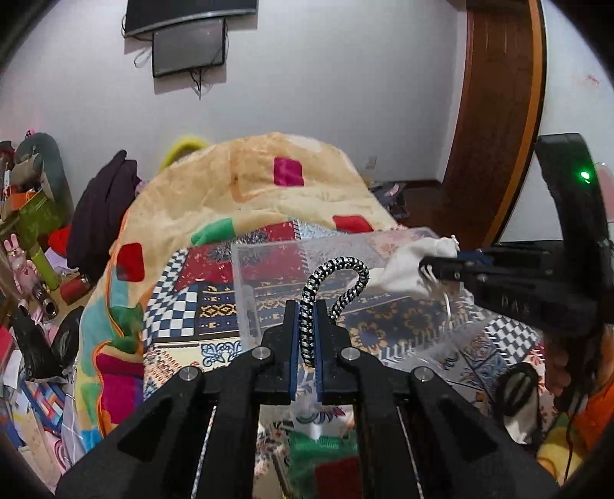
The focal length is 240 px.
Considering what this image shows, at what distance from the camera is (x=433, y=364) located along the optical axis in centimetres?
20.8

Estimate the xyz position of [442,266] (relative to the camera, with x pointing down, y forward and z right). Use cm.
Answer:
(1.4, 15.8, 10.3)

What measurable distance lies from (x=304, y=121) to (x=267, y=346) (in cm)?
149.5

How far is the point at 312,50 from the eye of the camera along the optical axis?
3.386 ft

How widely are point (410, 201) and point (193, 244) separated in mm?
1768

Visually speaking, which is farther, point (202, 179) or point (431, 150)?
point (431, 150)

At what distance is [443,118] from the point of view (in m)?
1.619

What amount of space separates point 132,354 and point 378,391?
0.391 m

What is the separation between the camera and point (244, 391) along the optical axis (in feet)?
0.199

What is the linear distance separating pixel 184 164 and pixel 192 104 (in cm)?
77.8

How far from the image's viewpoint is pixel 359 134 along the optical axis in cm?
150.9

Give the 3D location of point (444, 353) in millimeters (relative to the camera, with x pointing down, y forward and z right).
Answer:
(121, 217, 156)

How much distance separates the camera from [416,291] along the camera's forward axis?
18.0cm

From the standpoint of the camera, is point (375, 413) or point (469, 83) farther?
point (469, 83)

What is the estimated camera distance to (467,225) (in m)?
1.588

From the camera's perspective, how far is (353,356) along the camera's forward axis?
3.07 inches

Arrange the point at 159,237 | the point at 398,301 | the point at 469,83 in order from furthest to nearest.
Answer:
the point at 469,83 → the point at 159,237 → the point at 398,301

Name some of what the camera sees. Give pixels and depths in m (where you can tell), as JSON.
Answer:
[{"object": "pouch", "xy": [410, 261], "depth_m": 0.183}, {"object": "yellow fleece blanket", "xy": [238, 184], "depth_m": 0.565}, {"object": "clear plastic box", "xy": [268, 253]}]
